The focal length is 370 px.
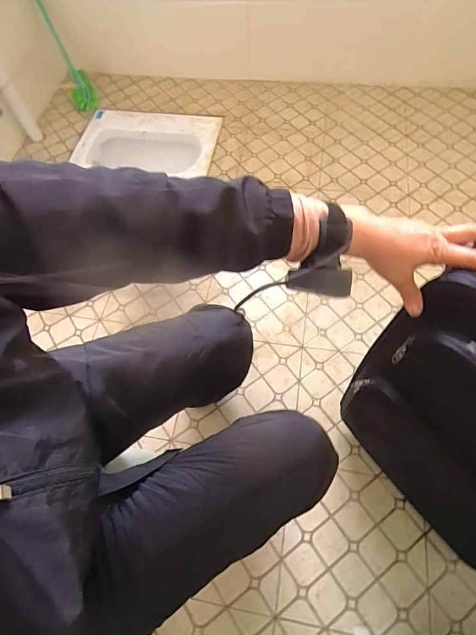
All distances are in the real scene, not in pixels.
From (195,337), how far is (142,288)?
678 mm

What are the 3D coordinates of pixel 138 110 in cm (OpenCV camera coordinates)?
(-42.4, -88.2, 156.4)

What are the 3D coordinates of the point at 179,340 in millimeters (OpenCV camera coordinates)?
(-84, 32, 530)

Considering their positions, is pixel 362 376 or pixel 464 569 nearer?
pixel 362 376

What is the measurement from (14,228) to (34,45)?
161.3 cm

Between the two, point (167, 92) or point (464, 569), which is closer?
point (464, 569)

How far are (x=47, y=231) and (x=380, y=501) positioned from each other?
2.879ft

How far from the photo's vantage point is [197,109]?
156.8cm

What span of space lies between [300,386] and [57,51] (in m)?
1.58

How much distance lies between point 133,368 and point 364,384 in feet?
1.22

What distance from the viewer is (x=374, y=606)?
0.75 meters

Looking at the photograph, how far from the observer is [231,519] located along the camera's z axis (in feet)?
1.50

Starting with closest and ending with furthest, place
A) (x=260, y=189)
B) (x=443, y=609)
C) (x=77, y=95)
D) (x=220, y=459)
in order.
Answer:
(x=260, y=189), (x=220, y=459), (x=443, y=609), (x=77, y=95)

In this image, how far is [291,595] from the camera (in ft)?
2.54

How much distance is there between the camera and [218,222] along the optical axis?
324mm

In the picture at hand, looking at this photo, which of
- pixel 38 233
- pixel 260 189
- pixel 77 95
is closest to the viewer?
pixel 38 233

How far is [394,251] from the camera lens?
0.39 m

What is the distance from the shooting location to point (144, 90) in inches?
64.27

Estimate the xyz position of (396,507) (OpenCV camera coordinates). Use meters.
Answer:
(0.357, 0.427, 0.827)

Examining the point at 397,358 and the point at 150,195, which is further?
the point at 397,358

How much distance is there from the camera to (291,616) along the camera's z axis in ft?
2.48

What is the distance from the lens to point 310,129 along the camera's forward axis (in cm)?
144.8

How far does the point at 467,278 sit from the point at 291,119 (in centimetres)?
134.0
